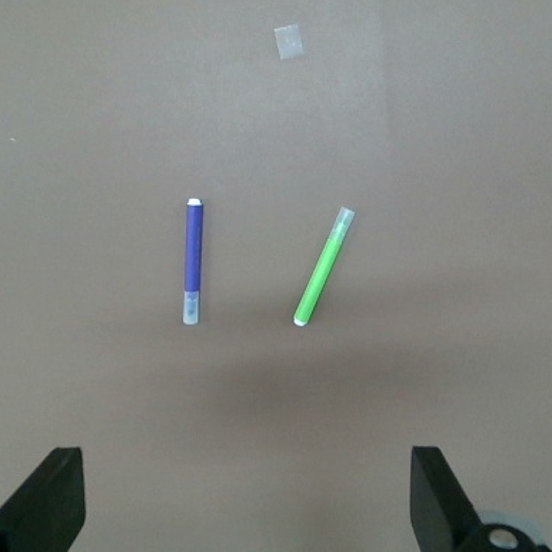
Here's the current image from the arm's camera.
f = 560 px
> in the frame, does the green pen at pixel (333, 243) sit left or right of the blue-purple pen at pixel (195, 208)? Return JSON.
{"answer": "right"}
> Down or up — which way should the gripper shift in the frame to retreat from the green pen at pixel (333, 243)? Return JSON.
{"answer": "down"}
